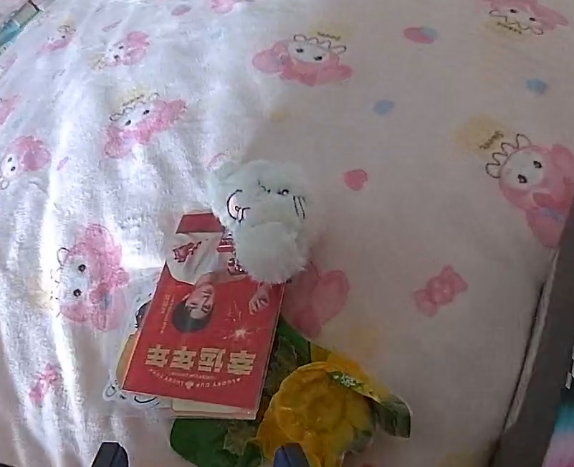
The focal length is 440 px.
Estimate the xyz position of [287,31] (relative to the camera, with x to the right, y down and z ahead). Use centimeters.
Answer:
(0.9, -20.5, 41.7)

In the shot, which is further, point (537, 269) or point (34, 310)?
point (34, 310)

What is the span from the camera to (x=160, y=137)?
0.37 meters

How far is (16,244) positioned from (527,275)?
15.74 inches

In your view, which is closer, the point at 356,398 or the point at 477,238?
the point at 356,398

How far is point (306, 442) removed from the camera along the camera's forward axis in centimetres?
19.1

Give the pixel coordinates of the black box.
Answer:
(542, 366)

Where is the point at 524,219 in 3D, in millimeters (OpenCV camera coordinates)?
(154, -17, 259)

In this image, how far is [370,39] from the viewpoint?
38.1 centimetres

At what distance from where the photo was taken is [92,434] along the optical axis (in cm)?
24.1

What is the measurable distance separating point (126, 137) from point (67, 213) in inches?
3.50

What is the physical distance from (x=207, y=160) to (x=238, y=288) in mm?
123

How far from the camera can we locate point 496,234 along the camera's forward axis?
257mm

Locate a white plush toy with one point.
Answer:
(266,222)

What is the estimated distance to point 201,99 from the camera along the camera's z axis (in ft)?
1.27

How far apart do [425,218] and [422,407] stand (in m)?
0.12

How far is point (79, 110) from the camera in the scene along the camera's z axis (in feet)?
1.44

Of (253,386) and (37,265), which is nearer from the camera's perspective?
(253,386)

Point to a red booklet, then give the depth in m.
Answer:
(206,344), 0.250 m

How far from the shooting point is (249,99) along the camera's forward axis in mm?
371
